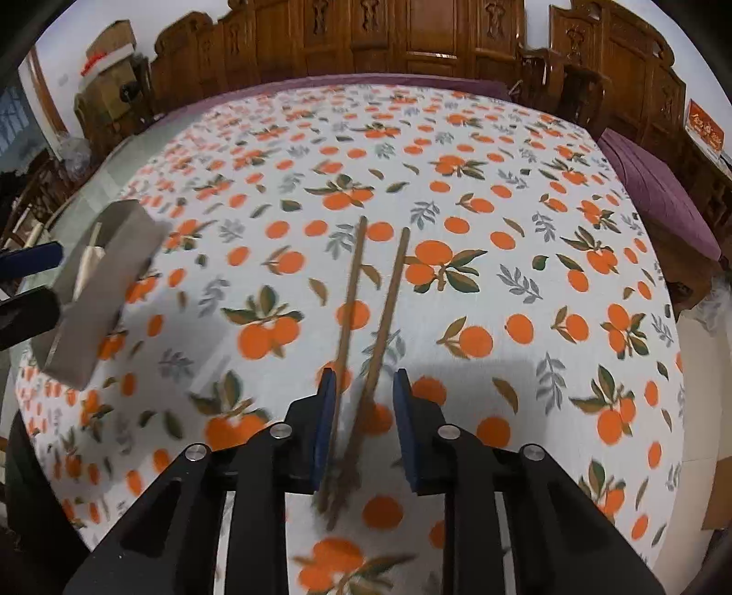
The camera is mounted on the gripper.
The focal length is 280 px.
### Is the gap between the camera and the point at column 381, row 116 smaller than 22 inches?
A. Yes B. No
A

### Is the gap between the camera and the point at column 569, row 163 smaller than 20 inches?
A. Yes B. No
A

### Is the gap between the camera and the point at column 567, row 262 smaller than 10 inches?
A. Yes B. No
A

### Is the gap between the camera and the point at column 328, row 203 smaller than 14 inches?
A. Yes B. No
A

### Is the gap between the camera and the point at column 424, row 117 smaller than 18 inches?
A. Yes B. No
A

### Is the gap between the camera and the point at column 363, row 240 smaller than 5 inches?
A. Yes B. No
B

